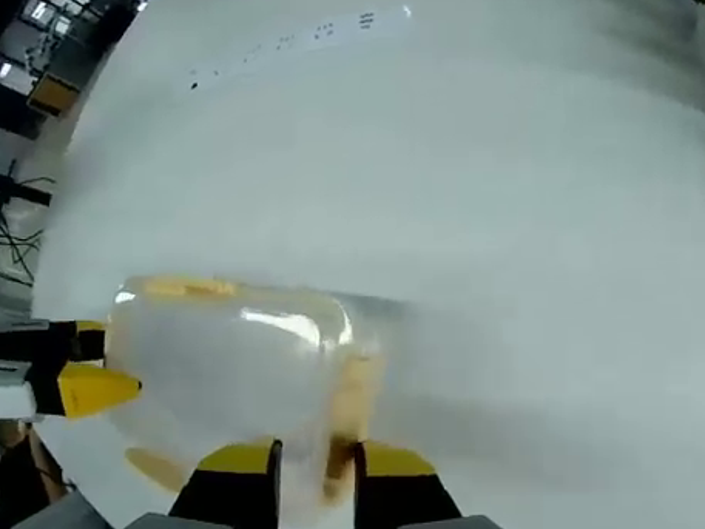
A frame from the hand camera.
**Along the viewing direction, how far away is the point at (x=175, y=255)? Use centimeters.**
26.2

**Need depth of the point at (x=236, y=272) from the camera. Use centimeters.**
23.1

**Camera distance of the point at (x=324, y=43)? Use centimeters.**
25.2

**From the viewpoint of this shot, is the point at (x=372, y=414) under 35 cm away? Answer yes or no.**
Yes

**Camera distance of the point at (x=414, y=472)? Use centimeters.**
8.2

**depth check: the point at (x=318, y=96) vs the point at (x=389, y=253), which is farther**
point at (x=318, y=96)

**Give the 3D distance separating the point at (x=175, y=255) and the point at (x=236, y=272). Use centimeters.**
8.0

